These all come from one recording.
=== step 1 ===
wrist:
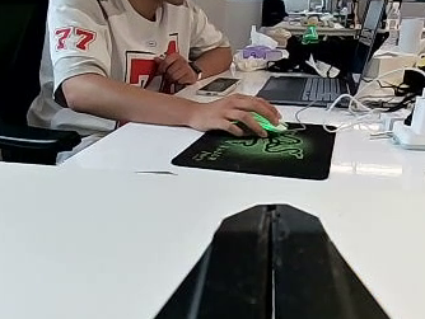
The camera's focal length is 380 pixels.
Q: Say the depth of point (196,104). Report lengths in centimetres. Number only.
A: 77.9
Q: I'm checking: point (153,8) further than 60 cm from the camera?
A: Yes
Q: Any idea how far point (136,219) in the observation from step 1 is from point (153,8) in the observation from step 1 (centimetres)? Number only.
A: 81.9
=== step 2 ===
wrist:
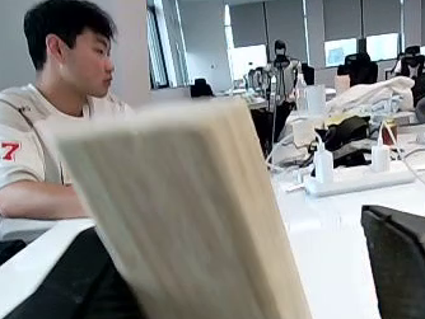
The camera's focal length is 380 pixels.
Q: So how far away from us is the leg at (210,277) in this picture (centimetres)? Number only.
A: 6.6
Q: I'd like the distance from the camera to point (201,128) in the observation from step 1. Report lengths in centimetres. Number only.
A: 75.8
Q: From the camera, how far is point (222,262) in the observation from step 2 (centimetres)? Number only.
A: 6.5
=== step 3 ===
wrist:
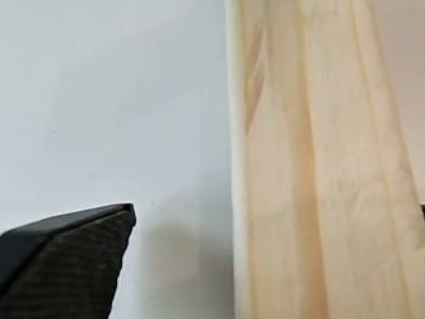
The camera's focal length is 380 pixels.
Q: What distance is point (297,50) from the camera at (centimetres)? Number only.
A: 9.3
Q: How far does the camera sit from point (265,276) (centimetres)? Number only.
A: 7.3
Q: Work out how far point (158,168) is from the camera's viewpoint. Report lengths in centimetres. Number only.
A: 11.8
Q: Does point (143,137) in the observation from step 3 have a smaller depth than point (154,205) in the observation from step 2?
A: No
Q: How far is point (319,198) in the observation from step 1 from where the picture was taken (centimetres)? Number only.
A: 47.2
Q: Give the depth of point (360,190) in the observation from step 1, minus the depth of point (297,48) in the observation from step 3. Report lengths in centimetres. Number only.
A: 39.6
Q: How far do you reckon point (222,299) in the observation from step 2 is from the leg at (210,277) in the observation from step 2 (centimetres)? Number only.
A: 0.5
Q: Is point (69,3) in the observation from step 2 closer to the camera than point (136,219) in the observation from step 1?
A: No
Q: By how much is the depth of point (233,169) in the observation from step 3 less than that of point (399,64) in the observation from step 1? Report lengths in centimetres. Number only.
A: 114.9
